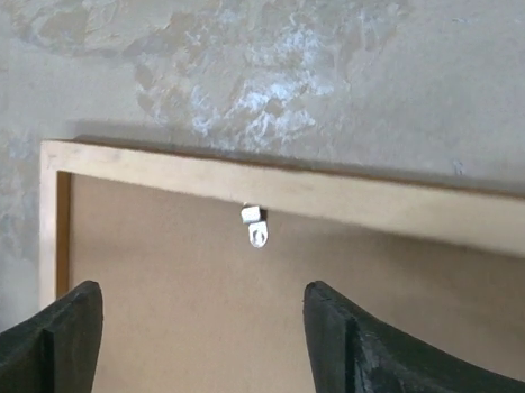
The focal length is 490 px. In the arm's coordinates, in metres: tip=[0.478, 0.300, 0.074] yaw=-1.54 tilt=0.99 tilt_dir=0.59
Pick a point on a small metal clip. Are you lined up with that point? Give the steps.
Small metal clip: pixel (253, 213)
Where the gripper would land, going straight down: (294, 268)
Error right in the image ≈ -0.016 m
Error up in the image ≈ 0.021 m
Image right, in the arm's axes = (cos(yaw), sin(yaw)) = (cos(-1.54), sin(-1.54)) = (0.031, -1.000)
Image up, in the arm's axes = (-sin(yaw), cos(yaw)) = (1.000, 0.031)
Move = error right × image right + error up × image up = -0.016 × (0.031, -1.000) + 0.021 × (1.000, 0.031) = (0.021, 0.017) m
Target = tip + move = (0.478, 0.300) + (0.021, 0.017) = (0.499, 0.317) m
Distance to move = √(0.021² + 0.017²) = 0.027 m
Lined up (within 0.02 m)? 0.027 ≥ 0.02, so no
